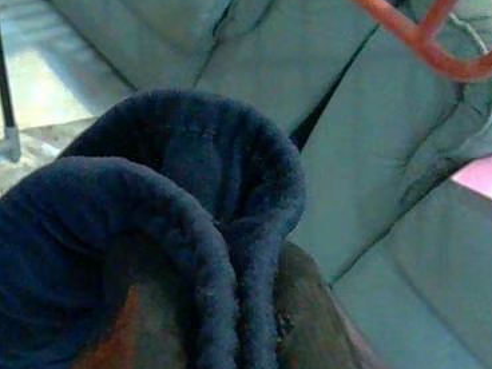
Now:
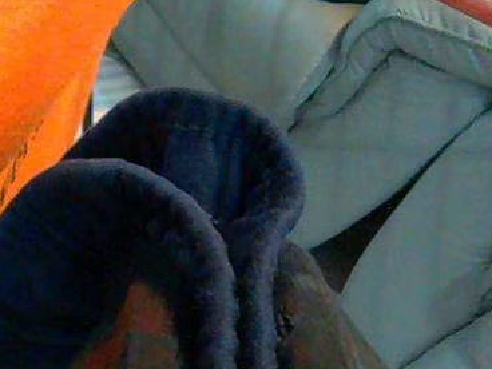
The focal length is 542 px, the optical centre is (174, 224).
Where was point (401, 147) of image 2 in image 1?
[316, 57]
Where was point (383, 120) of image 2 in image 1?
[296, 31]
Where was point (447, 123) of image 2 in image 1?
[356, 27]
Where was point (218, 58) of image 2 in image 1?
out of view
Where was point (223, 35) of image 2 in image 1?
out of view
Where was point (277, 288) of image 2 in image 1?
on the gripper
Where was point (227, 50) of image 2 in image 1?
out of view
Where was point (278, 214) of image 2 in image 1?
on the gripper
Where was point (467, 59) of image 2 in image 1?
out of view
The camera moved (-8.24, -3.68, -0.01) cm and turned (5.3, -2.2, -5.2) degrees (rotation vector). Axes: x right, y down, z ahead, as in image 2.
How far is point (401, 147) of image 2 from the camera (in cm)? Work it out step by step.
In image 1: (316, 57)
Lens distortion: small
Corrected for the turn = (316, 57) rotated by (-5.3, 2.2, 5.2) degrees = (347, 123)
Shift in x = 347 - 401 = -54 px
Pixels from centre = 347 - 174 = 173 px
Depth = (focal length * move right - pixels from centre * move ahead) / shift = (542 * (-8.24) - 173 * (-0.01)) / (-54) = (-4466.08 - (-1.73)) / (-54) = -4464.35 / (-54) = 82.7 cm
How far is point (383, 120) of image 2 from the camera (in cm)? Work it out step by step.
In image 1: (296, 31)
Lens distortion: small
Corrected for the turn = (296, 31) rotated by (-5.3, 2.2, 5.2) degrees = (329, 97)
Shift in x = 329 - 383 = -54 px
Pixels from centre = 329 - 174 = 155 px
Depth = (focal length * move right - pixels from centre * move ahead) / shift = (542 * (-8.24) - 155 * (-0.01)) / (-54) = (-4466.08 - (-1.55)) / (-54) = -4464.53 / (-54) = 82.7 cm
